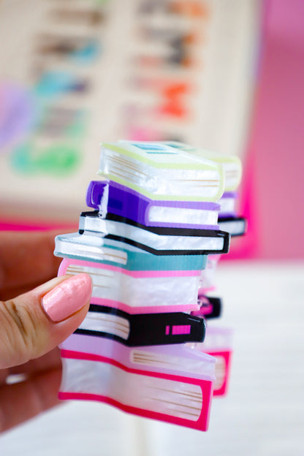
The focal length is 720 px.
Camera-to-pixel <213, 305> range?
about 20.3 cm

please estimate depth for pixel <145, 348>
about 18.2 cm

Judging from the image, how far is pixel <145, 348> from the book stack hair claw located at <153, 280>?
about 1.8 cm

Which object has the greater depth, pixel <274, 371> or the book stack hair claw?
pixel <274, 371>

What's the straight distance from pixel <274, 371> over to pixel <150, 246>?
about 9.8 cm

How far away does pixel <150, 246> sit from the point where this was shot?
about 17.4 cm

